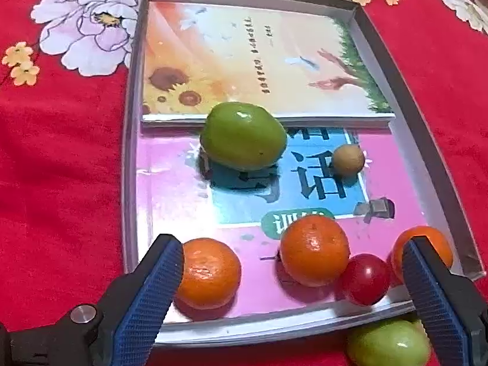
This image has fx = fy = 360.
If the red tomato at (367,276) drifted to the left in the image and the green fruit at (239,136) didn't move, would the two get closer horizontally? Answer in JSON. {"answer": "yes"}
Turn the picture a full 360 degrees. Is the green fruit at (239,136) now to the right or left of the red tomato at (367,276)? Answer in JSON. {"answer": "left"}
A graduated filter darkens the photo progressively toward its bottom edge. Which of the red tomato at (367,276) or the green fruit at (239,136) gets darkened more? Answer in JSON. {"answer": "the red tomato"}
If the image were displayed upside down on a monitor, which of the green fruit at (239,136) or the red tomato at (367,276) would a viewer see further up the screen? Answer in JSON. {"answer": "the red tomato"}
